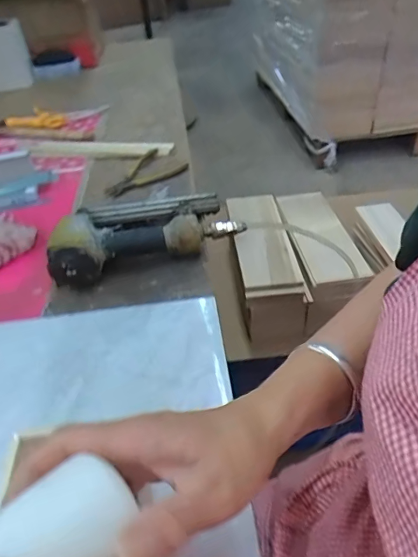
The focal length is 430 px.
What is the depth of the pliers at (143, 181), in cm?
76.3
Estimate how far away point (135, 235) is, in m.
0.566
